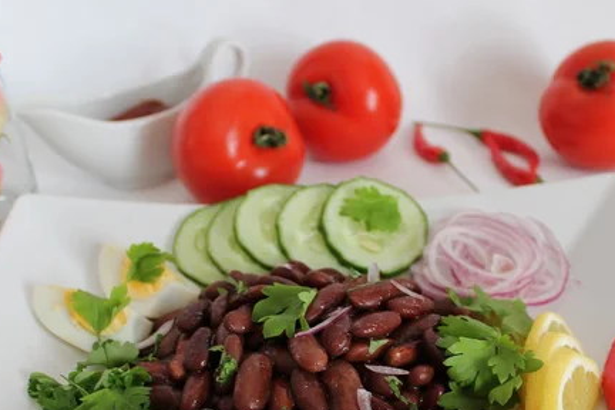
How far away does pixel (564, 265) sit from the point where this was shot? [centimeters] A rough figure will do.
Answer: ~72cm.
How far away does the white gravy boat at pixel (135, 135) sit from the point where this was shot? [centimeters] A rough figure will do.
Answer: ~81cm.
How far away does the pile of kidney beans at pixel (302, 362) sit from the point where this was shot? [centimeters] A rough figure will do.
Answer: ~61cm.
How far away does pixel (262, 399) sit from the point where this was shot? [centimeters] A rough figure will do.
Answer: ~61cm.
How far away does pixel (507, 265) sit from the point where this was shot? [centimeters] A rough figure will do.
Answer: ~72cm.
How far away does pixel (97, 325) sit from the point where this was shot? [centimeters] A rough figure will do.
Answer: ~67cm.
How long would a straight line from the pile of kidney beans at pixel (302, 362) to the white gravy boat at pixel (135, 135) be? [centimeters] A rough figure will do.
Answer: ~26cm.
